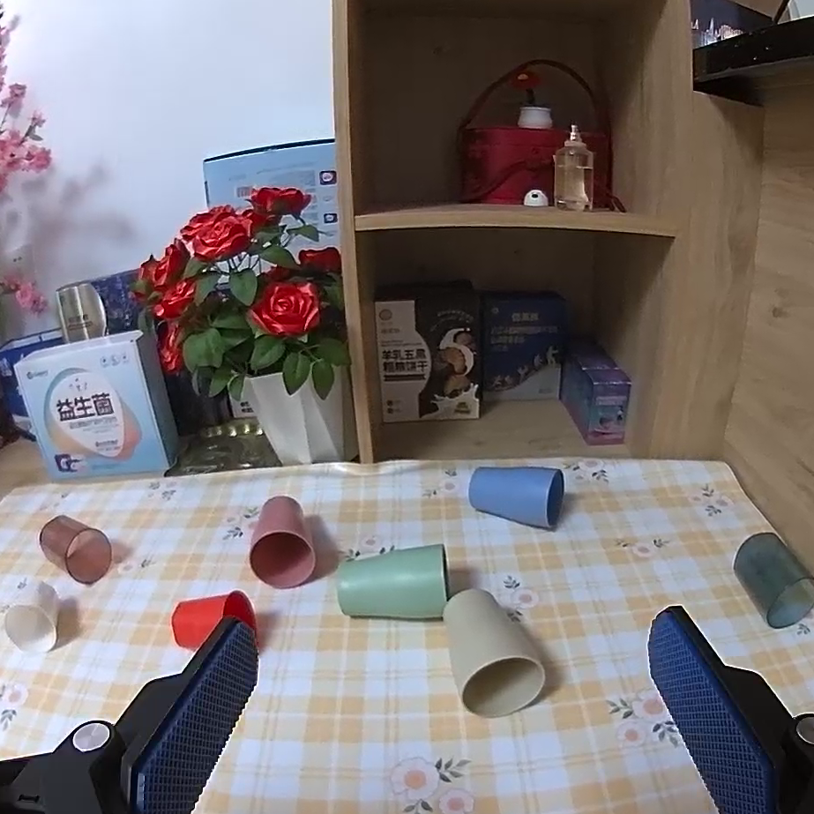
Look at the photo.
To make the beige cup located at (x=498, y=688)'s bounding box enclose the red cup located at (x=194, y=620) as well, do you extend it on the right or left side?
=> left
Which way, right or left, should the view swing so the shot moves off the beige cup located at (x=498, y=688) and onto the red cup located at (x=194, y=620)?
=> left
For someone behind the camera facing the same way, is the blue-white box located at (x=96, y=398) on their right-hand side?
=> no
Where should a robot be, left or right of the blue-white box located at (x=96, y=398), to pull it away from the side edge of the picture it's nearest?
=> right
